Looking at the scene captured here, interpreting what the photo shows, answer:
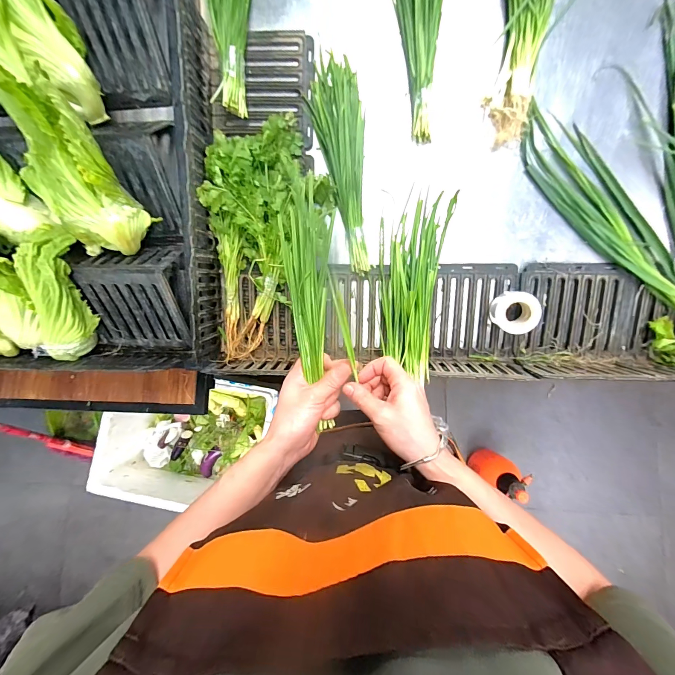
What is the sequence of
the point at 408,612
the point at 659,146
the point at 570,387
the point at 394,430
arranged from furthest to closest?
the point at 570,387, the point at 659,146, the point at 394,430, the point at 408,612

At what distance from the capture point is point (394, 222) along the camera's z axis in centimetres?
58.0

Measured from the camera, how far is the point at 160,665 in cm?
16.6

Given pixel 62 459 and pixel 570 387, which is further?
pixel 62 459

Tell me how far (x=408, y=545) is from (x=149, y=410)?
0.795m

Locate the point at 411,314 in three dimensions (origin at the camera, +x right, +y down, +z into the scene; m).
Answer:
(0.123, -0.039, 0.542)

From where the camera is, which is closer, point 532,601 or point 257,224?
point 532,601

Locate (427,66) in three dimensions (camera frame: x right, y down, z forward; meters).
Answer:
(0.141, -0.422, 0.510)

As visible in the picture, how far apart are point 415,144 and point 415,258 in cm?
18.9

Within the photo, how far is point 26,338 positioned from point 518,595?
0.733m

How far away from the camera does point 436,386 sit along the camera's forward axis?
1323 mm

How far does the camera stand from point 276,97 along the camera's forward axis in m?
0.564

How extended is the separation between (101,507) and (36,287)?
48.88 inches

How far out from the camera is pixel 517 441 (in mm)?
1330

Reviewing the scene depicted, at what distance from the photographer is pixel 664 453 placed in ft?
4.404

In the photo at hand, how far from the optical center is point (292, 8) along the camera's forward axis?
1.761 feet

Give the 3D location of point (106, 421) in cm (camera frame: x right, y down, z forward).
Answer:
(-81.4, 29.6, 115.1)

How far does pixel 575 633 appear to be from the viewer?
0.162 metres

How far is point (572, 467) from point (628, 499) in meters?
0.253

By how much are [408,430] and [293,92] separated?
22.57 inches

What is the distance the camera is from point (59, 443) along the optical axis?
1.339 metres

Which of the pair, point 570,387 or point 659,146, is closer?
point 659,146

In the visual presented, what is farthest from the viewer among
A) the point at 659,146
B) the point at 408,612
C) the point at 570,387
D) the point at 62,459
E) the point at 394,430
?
the point at 62,459
